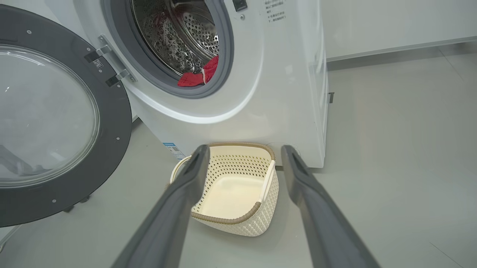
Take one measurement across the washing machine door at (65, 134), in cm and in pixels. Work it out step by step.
Physical span: about 43.5 cm
Edge pixels: (65, 28), (65, 209)
Span in pixels = 209 - 28 = 181 px
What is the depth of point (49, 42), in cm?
38.2
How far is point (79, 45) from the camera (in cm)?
43.3
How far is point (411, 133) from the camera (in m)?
0.526
